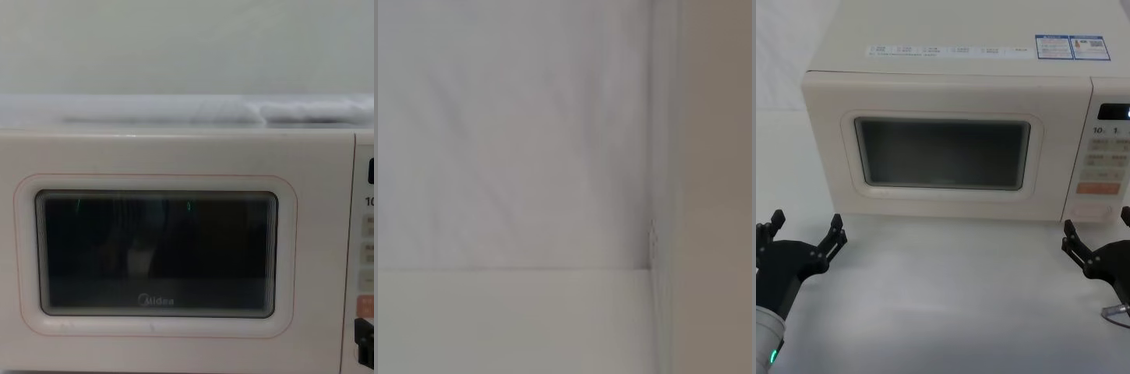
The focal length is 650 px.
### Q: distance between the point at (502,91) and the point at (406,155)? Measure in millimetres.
around 95mm

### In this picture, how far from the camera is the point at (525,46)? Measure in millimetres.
around 523mm

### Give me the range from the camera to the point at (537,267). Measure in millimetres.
around 582mm

